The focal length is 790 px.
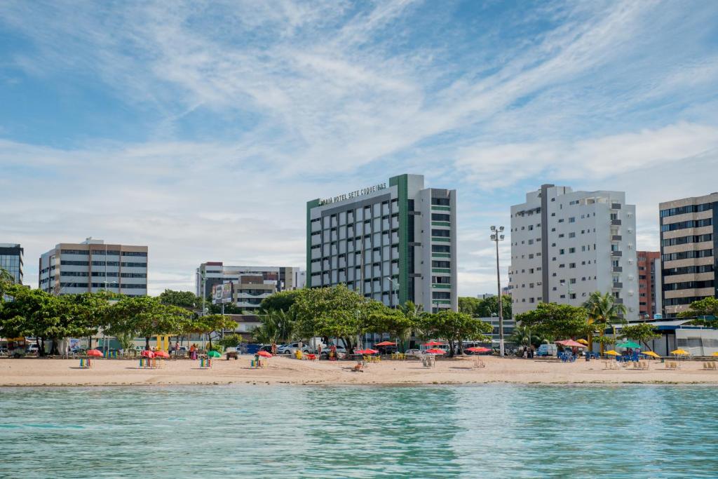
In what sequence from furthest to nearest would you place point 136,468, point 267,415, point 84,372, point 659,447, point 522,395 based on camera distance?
point 84,372 > point 522,395 > point 267,415 > point 659,447 > point 136,468

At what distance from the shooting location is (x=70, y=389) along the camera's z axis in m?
59.8

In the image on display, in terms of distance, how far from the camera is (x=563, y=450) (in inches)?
1284

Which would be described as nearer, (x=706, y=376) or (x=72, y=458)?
(x=72, y=458)

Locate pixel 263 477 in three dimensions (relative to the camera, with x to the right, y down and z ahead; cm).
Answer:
(-323, 812, 2684)

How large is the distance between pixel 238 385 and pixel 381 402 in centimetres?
1746

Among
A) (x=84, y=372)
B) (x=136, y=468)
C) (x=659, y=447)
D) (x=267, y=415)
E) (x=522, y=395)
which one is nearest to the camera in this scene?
(x=136, y=468)

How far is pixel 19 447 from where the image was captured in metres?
32.6

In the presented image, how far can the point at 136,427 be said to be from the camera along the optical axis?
126ft

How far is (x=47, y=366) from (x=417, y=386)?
110ft

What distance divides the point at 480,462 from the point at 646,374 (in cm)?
4965

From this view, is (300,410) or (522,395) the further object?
(522,395)

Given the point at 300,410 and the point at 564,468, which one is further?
the point at 300,410

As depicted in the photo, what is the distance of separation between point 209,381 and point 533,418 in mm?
32729

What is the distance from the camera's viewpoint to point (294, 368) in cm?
7731

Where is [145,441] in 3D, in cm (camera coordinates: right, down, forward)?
(-932, 881, 3441)

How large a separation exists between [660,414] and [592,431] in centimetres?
1004

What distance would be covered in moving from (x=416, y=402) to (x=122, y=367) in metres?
33.5

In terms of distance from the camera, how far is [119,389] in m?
59.6

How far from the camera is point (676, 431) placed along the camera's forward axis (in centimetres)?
3872

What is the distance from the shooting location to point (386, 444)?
34469 mm

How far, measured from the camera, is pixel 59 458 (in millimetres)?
30109

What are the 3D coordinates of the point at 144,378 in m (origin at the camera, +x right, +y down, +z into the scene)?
(-18.18, 11.74, 66.69)
